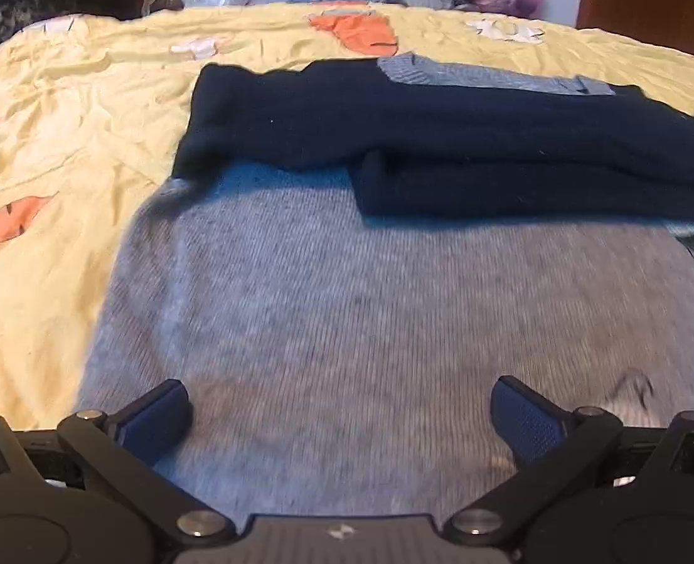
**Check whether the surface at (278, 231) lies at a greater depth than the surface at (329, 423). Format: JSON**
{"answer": true}

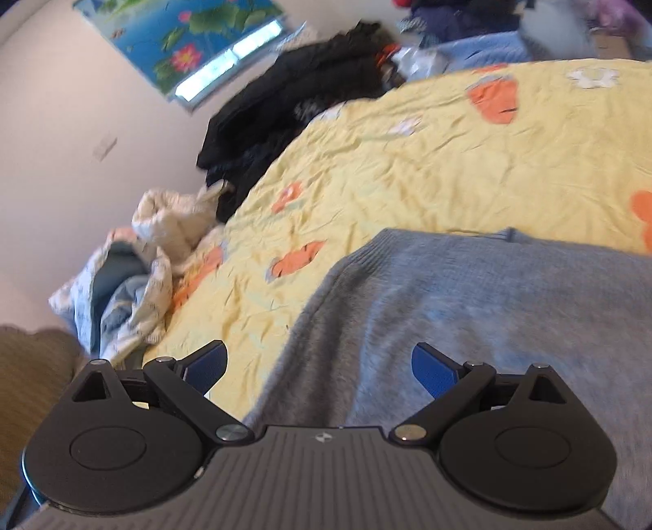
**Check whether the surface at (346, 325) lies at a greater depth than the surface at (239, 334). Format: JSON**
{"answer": false}

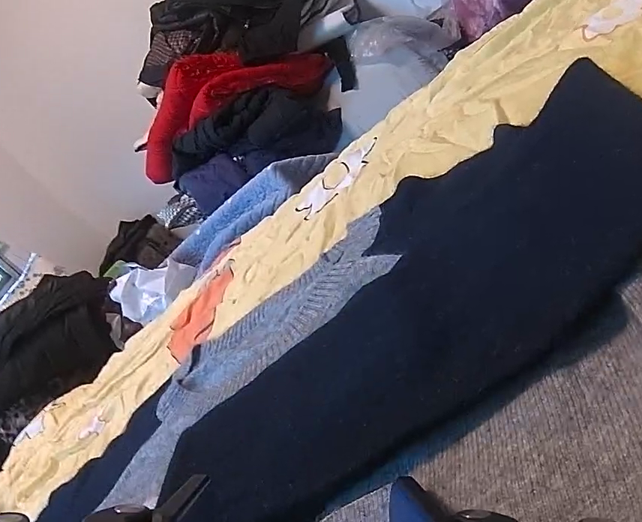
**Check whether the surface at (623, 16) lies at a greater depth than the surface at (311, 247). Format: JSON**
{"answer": false}

